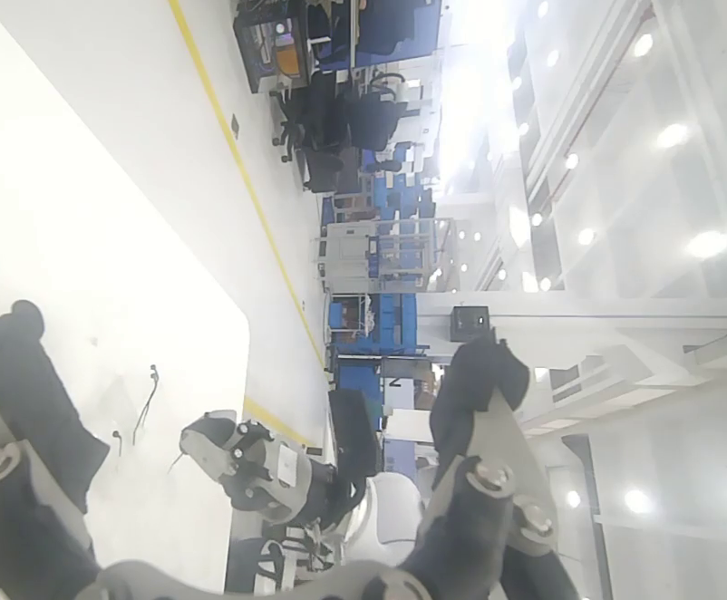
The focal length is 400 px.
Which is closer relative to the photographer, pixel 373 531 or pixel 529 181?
pixel 373 531

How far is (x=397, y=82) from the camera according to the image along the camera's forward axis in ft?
14.252

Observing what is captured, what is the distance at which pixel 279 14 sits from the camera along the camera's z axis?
2582 mm

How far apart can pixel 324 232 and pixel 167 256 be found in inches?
220.28

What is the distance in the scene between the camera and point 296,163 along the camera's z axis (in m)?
4.350

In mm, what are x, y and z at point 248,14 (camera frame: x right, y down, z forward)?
(-747, -1766, 2545)

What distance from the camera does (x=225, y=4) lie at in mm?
2406

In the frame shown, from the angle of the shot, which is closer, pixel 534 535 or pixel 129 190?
pixel 534 535

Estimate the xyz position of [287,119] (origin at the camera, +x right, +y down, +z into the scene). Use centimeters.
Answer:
(-74.1, -163.1, 374.6)

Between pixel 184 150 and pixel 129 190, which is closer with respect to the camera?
pixel 129 190

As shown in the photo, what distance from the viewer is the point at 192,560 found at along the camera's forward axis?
0.522 meters

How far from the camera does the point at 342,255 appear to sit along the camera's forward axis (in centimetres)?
584.7

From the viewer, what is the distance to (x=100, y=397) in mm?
334

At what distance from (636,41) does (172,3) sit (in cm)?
536.1

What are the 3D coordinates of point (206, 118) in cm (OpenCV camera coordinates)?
(-86.8, -98.1, 211.5)

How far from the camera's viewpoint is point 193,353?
1.800 ft

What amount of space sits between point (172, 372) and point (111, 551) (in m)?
0.214

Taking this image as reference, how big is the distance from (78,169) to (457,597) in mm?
404

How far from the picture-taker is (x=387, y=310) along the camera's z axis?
6163mm

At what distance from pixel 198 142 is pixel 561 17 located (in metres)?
5.630

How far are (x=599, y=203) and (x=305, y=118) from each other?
13.051ft

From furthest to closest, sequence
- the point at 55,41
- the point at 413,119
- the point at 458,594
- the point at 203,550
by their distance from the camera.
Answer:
the point at 413,119
the point at 55,41
the point at 203,550
the point at 458,594

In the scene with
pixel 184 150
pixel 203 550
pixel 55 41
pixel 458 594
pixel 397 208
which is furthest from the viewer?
pixel 397 208
